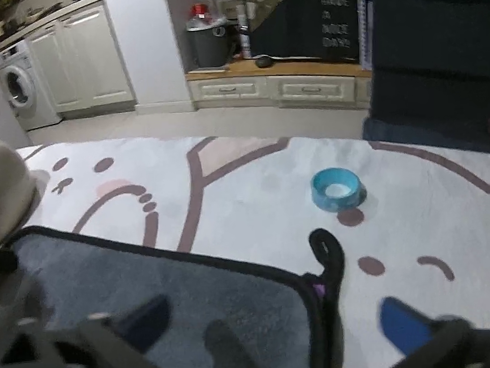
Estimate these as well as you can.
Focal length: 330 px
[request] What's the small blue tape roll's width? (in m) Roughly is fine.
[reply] 0.04m
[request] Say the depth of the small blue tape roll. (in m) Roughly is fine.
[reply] 0.25m
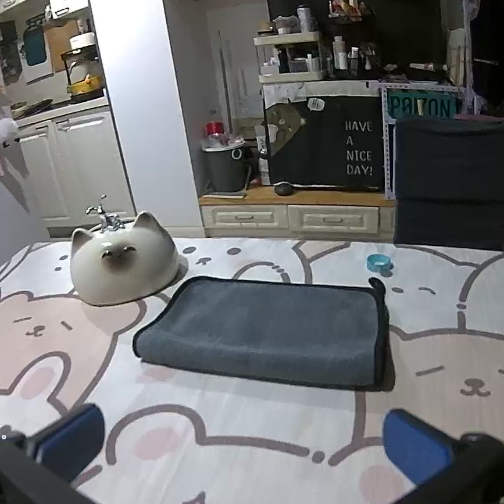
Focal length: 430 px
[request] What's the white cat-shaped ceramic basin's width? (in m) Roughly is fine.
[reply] 0.11m
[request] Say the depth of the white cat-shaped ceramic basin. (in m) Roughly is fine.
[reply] 0.63m
